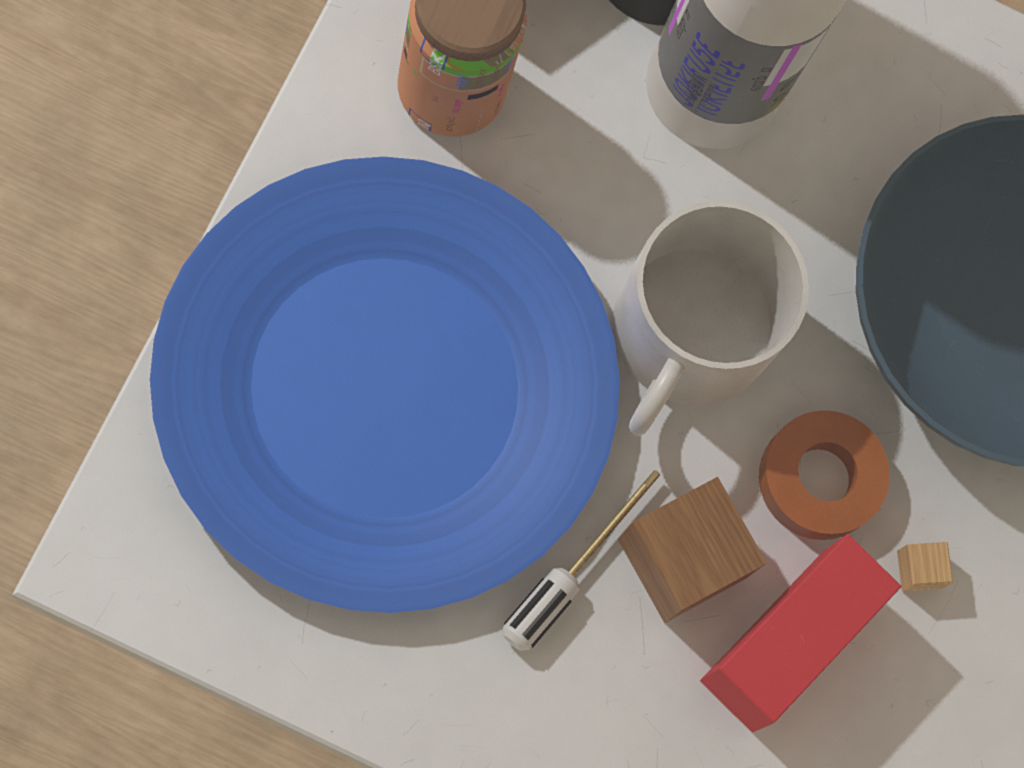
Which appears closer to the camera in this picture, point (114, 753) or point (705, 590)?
point (705, 590)

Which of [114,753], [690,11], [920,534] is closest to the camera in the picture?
[690,11]

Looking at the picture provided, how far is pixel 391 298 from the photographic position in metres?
1.220

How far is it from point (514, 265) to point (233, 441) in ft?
0.581

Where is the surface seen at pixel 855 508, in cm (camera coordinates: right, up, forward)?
(18.1, -6.6, 120.5)

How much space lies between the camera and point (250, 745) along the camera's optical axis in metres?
2.034

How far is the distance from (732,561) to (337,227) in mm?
275

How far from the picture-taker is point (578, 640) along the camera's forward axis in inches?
46.90

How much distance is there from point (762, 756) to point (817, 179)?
0.320 metres

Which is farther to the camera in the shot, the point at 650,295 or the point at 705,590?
the point at 650,295

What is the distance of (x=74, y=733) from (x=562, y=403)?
3.144ft

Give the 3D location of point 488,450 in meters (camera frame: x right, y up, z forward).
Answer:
(-0.012, -0.035, 1.206)

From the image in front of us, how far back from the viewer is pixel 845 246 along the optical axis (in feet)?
4.133

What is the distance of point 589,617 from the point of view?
3.920ft

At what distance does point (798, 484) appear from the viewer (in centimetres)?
120.5

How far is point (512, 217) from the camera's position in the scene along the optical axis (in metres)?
1.223

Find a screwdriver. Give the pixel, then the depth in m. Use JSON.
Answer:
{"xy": [559, 587], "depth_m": 1.178}

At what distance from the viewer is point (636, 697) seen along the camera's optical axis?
1188 millimetres
